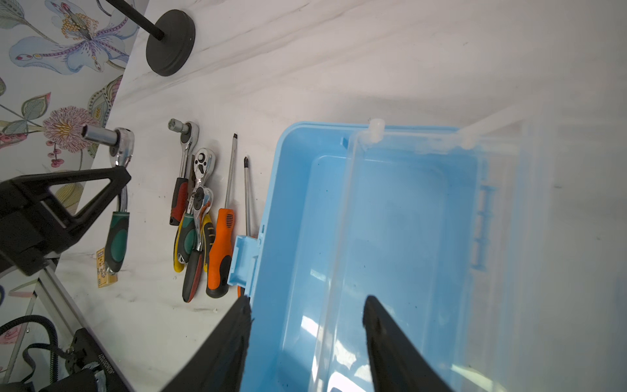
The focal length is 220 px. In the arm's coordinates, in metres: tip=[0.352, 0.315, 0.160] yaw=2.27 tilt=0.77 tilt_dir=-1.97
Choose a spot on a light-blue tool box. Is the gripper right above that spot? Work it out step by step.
Light-blue tool box: at (271, 204)
Spot straight below the gripper: (359, 266)
Error right in the image ≈ -0.061 m
Error up in the image ≈ 0.055 m
Image right, in the arm's axes = (cos(yaw), sin(yaw)) = (cos(2.27), sin(2.27)) = (-0.644, 0.765)
Image up, in the arm's axes = (-sin(yaw), cos(yaw)) = (-0.765, -0.644)
Move = error right × image right + error up × image up = -0.061 × (-0.644, 0.765) + 0.055 × (-0.765, -0.644) = (-0.003, -0.082) m
New position = tip + move = (0.352, 0.315) + (-0.003, -0.082) = (0.349, 0.233) m
Distance to move = √((-0.003)² + (-0.082)²) = 0.082 m
Lined up (within 0.02 m)? 0.082 ≥ 0.02, so no
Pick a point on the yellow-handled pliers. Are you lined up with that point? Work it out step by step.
Yellow-handled pliers: at (207, 237)
Spot straight below the gripper: (359, 266)
Error right in the image ≈ -0.196 m
Error up in the image ≈ 0.026 m
Image right, in the arm's axes = (cos(yaw), sin(yaw)) = (cos(2.27), sin(2.27)) = (-0.644, 0.765)
Image up, in the arm's axes = (-sin(yaw), cos(yaw)) = (-0.765, -0.644)
Move = error right × image right + error up × image up = -0.196 × (-0.644, 0.765) + 0.026 × (-0.765, -0.644) = (0.106, -0.167) m
New position = tip + move = (0.352, 0.315) + (0.106, -0.167) = (0.458, 0.148) m
Distance to move = √(0.106² + (-0.167)²) = 0.198 m
Lined up (within 0.02 m)? 0.198 ≥ 0.02, so no
